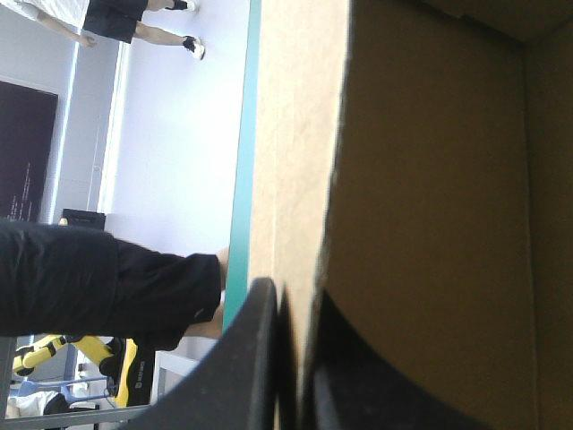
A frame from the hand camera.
- distance from the surface at (203,71) to the surface at (74,70)?
- 1.99m.
- Find the distance between the surface at (266,406) and the camera.
- 0.07m.
- For this image, determine the depth of the surface at (108,202).
- 4.79m.
